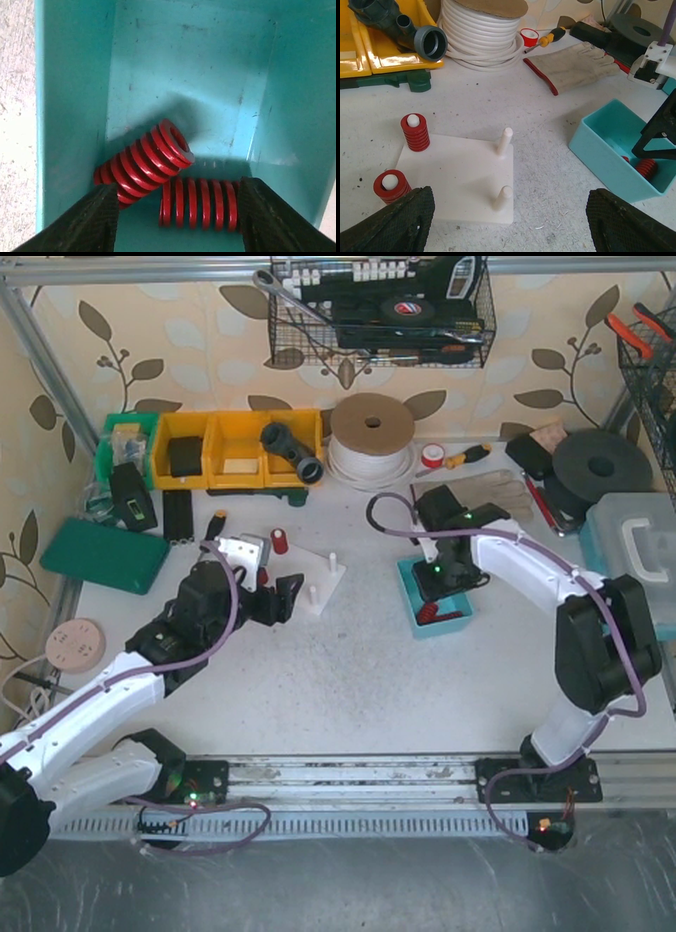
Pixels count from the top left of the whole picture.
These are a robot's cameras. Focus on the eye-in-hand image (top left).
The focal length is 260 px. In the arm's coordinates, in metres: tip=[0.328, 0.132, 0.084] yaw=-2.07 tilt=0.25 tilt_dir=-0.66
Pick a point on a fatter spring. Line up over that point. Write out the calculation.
Fatter spring: pixel (145, 161)
Where the gripper would land: (171, 149)
Offset right in the image ≈ -0.014 m
Offset up in the image ≈ -0.008 m
Image right, in the arm's axes = (cos(yaw), sin(yaw)) = (cos(-2.07), sin(-2.07)) = (-0.479, -0.878)
Image up, in the arm's axes = (-sin(yaw), cos(yaw)) = (0.878, -0.479)
Move = offset right · image right + offset up · image up = -0.014 · (-0.479, -0.878) + (-0.008) · (0.878, -0.479) = (0.000, 0.016) m
Target = tip + move = (0.328, 0.132) + (0.000, 0.016) = (0.328, 0.148) m
Length of the move = √(0.000² + 0.016²) = 0.016 m
Lined up before the move (within 0.02 m)? 0.016 < 0.02, so yes
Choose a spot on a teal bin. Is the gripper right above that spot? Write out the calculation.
Teal bin: pixel (71, 77)
Where the gripper would land: (171, 149)
Offset right in the image ≈ -0.040 m
Offset up in the image ≈ 0.040 m
Image right, in the arm's axes = (cos(yaw), sin(yaw)) = (cos(-2.07), sin(-2.07)) = (-0.479, -0.878)
Image up, in the arm's axes = (-sin(yaw), cos(yaw)) = (0.878, -0.479)
Move = offset right · image right + offset up · image up = -0.040 · (-0.479, -0.878) + 0.040 · (0.878, -0.479) = (0.054, 0.016) m
Target = tip + move = (0.328, 0.132) + (0.054, 0.016) = (0.382, 0.148) m
Length of the move = √(0.054² + 0.016²) = 0.056 m
Lined up (within 0.02 m)? 0.056 ≥ 0.02, so no
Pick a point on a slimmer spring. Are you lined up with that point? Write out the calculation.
Slimmer spring: pixel (201, 202)
Where the gripper would land: (171, 149)
Offset right in the image ≈ 0.017 m
Offset up in the image ≈ -0.037 m
Image right, in the arm's axes = (cos(yaw), sin(yaw)) = (cos(-2.07), sin(-2.07)) = (-0.479, -0.878)
Image up, in the arm's axes = (-sin(yaw), cos(yaw)) = (0.878, -0.479)
Move = offset right · image right + offset up · image up = 0.017 · (-0.479, -0.878) + (-0.037) · (0.878, -0.479) = (-0.041, 0.003) m
Target = tip + move = (0.328, 0.132) + (-0.041, 0.003) = (0.287, 0.135) m
Length of the move = √((-0.041)² + 0.003²) = 0.041 m
Lined up (within 0.02 m)? 0.041 ≥ 0.02, so no
